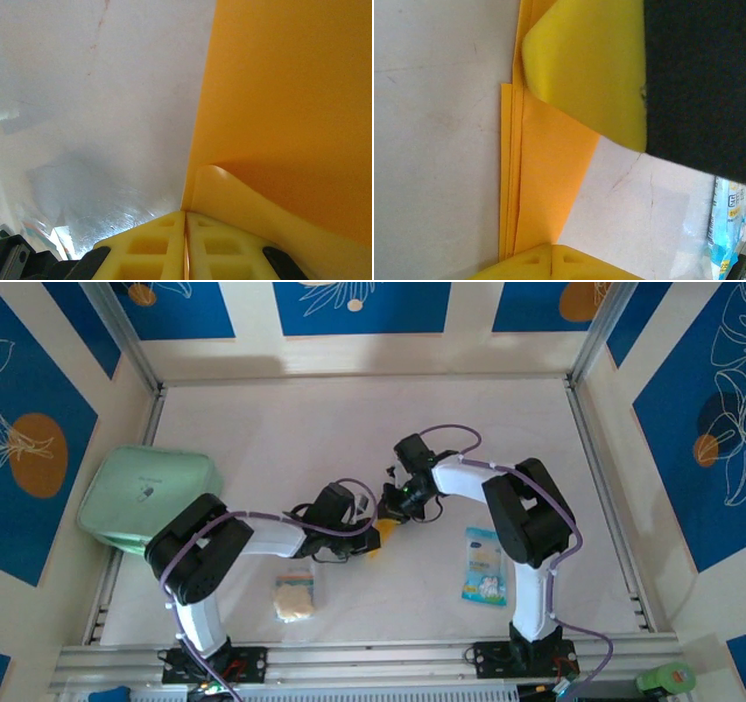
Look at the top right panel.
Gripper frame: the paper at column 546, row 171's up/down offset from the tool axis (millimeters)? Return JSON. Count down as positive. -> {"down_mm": -30}
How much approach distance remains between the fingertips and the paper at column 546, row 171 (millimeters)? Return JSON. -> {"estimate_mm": 8}
